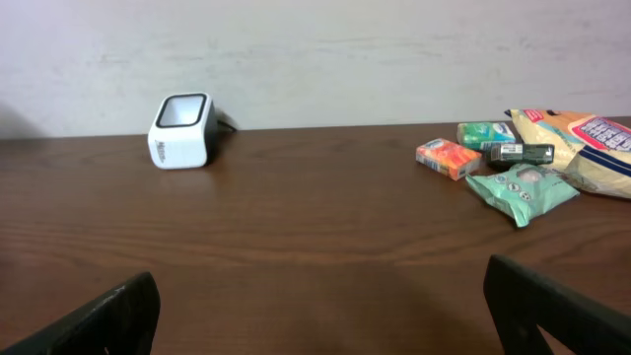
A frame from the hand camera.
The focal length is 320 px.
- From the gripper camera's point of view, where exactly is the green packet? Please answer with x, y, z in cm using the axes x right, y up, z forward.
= (23.3, -1.6, 35.1)
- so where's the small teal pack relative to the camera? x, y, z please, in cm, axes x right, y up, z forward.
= (25.8, 6.3, 47.6)
